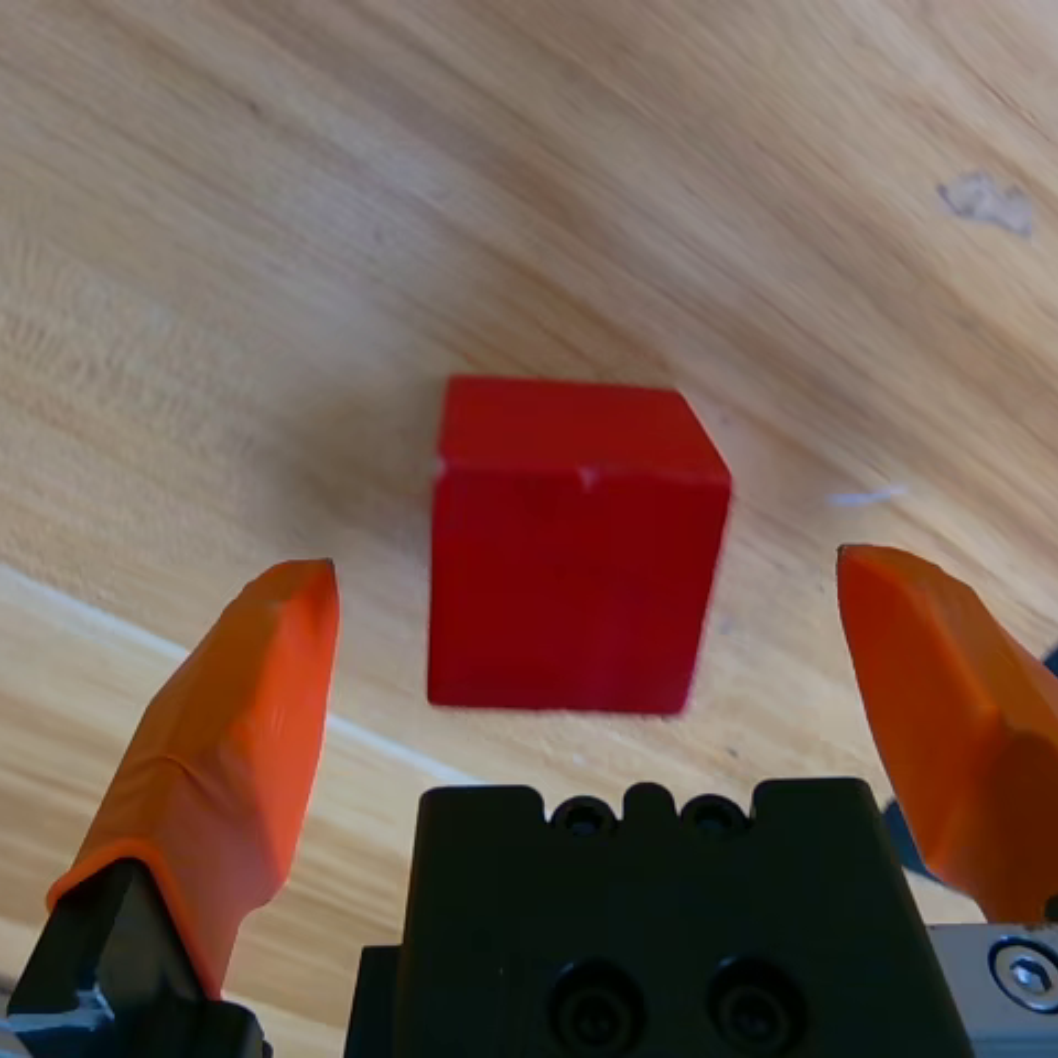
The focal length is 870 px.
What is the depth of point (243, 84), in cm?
12.6
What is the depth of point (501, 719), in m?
0.181
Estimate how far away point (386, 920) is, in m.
0.207
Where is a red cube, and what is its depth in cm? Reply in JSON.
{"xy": [578, 494], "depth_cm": 11.1}
